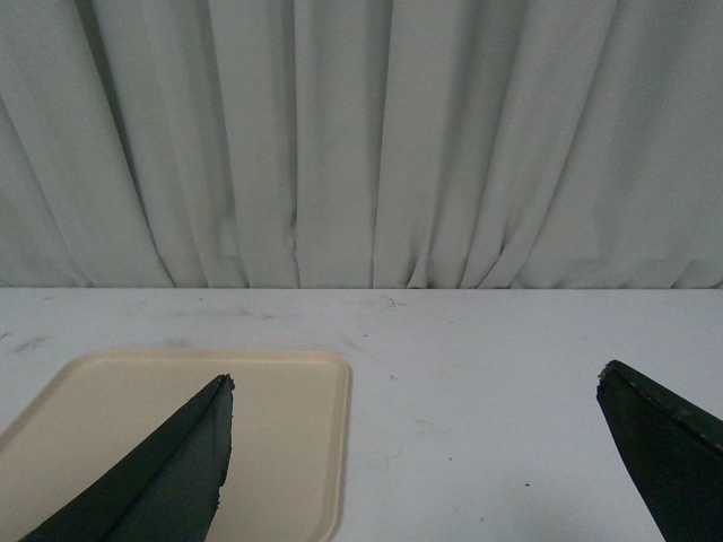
Does pixel (305, 468) lie farther from the camera than pixel (156, 132)? Answer yes or no.
Answer: No
Who is nearer to the camera, pixel (366, 437) or pixel (209, 173)?
Answer: pixel (366, 437)
How far from the camera would you say pixel (200, 318) is, in cm? Round it. Just the number.
Answer: 58
I want to know how far pixel (362, 353) is from the camera. Give it in cm. Round it. Just the number.
Answer: 52
